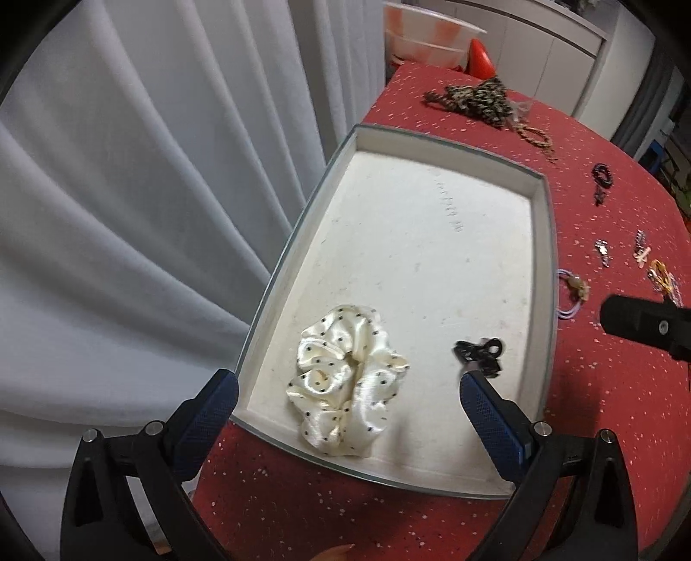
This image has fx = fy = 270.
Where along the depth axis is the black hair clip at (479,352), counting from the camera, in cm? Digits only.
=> 17.1
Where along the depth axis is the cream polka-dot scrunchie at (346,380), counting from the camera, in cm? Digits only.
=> 15.6
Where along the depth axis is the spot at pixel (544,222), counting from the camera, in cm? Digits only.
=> 19.3
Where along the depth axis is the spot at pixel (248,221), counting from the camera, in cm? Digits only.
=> 42.1
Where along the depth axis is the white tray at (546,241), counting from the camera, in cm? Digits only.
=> 18.6
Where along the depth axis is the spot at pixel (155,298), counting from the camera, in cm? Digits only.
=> 28.8
